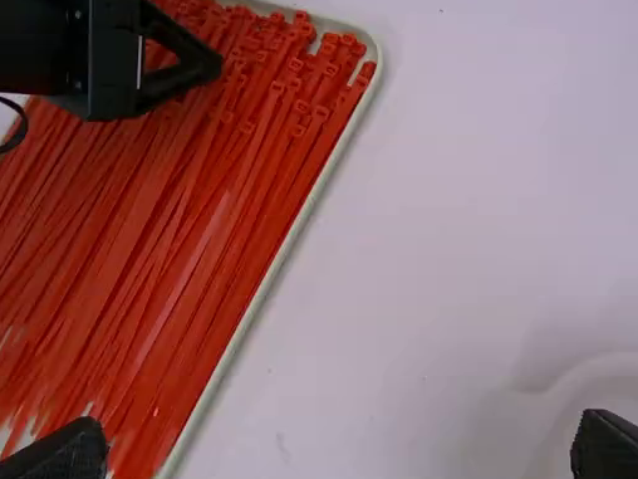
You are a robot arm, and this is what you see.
- the spot at pixel (551, 230) further from lens than the spot at pixel (327, 179)
True or false?
- false
- The spot at pixel (153, 195) is how far from the camera?
- 33.9 centimeters
- I need to know which of the spot at pixel (230, 421) and the spot at pixel (598, 376) is farther from the camera.
- the spot at pixel (230, 421)
- Say the depth of the spot at pixel (378, 365).
- 27.3 centimeters
- What's the straight distance from the spot at pixel (327, 179) over to the spot at pixel (598, 376)?
- 18.4 centimeters
- Is the spot at pixel (114, 374) less than 18 centimeters from the camera? True or false?
- false
- What is the true 3D distance from the spot at pixel (230, 421) to the spot at pixel (114, 374)?
- 8.3 centimeters
- In the actual world, the spot at pixel (551, 230) is how far from the spot at pixel (153, 195)?
- 25.2 centimeters
